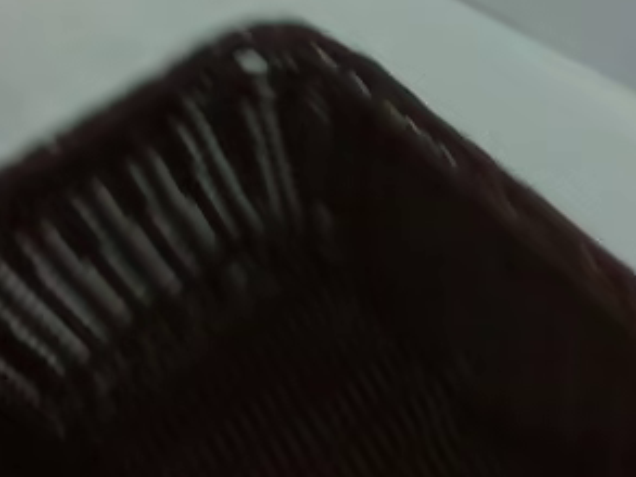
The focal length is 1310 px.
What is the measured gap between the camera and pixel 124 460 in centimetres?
60.2

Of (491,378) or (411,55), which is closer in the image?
(491,378)

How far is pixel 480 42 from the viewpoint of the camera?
0.729 metres

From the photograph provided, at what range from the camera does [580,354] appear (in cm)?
48.9

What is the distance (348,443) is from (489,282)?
0.332 feet

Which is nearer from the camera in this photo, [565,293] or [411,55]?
[565,293]

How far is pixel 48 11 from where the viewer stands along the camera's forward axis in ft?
2.888

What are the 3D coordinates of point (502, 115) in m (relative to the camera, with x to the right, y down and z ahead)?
(0.097, -0.064, 0.687)

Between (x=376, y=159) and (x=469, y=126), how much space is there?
0.136m

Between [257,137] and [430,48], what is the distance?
15.9 cm

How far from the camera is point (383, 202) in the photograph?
1.914ft

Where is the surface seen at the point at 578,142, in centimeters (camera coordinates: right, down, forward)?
(13.2, -4.9, 66.0)

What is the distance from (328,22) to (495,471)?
33.2 centimetres

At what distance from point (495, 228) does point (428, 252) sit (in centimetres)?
6.1

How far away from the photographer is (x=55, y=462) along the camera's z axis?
600 mm

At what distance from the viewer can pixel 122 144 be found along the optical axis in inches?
23.12

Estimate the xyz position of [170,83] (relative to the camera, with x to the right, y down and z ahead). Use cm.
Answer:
(-6.7, -7.0, 58.9)

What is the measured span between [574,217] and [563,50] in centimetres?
10.9

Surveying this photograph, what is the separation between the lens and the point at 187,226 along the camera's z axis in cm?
63.1

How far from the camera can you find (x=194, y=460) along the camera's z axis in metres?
0.592
